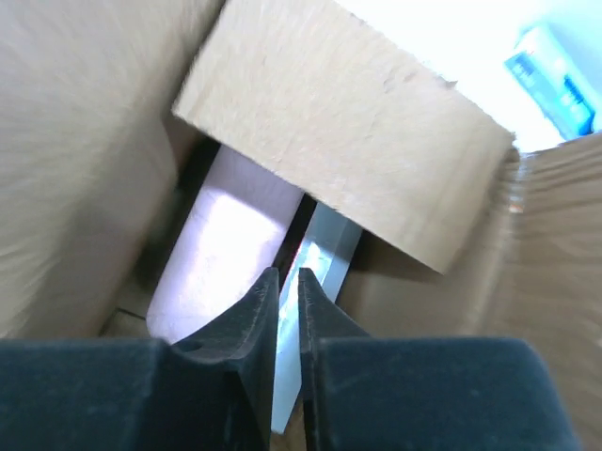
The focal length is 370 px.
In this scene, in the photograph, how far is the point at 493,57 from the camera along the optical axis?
405 mm

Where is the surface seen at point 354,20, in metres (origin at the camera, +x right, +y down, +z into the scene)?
(0.020, -0.084, 0.148)

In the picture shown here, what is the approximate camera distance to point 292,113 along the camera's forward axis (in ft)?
0.48

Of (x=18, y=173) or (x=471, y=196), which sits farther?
(x=471, y=196)

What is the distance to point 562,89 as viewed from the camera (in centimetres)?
39.7

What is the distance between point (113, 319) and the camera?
27.0 cm

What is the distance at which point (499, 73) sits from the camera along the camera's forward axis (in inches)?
16.03

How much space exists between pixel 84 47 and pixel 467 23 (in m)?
0.41

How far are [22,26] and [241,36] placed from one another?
0.07 metres

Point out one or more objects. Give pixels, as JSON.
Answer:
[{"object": "flat grey slab", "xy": [324, 252]}]

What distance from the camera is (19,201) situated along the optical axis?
4.38 inches

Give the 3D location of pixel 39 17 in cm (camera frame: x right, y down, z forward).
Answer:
(-8.0, -6.3, 11.0)

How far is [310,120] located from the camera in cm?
14.7

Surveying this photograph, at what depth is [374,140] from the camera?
15.6 centimetres

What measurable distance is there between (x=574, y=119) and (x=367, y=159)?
15.38 inches

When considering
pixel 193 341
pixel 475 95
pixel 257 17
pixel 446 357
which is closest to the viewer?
pixel 446 357

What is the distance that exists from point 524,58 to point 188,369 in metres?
0.47
